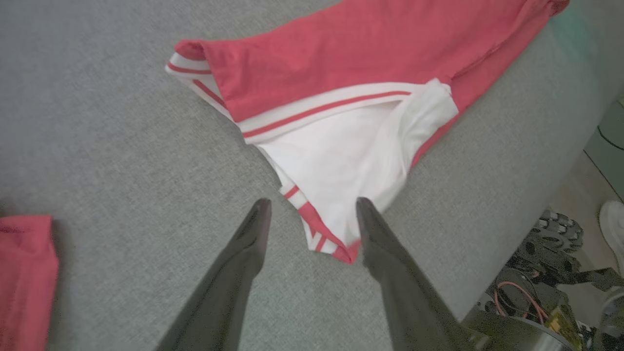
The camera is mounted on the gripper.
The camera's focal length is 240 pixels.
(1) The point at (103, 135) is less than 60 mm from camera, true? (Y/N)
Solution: N
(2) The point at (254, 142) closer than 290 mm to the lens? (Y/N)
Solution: Y
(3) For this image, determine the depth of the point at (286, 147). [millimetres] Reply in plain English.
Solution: 149 mm or so.
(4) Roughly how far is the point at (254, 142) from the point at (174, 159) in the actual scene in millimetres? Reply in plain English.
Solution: Around 53 mm.
